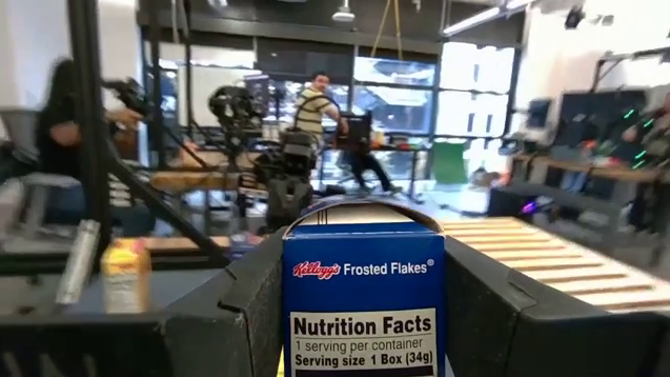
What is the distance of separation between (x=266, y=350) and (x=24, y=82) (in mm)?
3784

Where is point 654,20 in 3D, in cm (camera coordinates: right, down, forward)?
(315.5, -165.2, 329.7)

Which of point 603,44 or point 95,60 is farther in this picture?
point 603,44

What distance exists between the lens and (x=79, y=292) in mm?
497

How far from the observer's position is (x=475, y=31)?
418.1 cm

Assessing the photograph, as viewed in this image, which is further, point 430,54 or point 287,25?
point 430,54

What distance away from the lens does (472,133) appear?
14.657 ft

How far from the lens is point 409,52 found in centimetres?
417.6

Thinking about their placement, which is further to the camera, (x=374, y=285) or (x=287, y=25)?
(x=287, y=25)

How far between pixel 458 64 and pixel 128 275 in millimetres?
4542

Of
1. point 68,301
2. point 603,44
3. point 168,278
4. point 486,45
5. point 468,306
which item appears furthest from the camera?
point 486,45

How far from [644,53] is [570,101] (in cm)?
73.9

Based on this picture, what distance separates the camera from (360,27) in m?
4.02

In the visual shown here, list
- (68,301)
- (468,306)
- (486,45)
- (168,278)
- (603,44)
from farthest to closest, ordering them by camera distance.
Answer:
(486,45) → (603,44) → (168,278) → (68,301) → (468,306)

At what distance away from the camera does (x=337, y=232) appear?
3.31 inches

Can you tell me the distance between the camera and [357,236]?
0.268 ft

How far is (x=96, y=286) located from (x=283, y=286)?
57.1cm

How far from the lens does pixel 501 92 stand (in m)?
4.37

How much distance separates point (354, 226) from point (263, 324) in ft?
0.11

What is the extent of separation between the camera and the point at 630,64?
3402mm

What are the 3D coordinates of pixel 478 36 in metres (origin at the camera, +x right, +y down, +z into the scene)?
(1.799, -1.911, 4.200)

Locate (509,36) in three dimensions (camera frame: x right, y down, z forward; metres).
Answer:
(2.211, -1.924, 4.223)
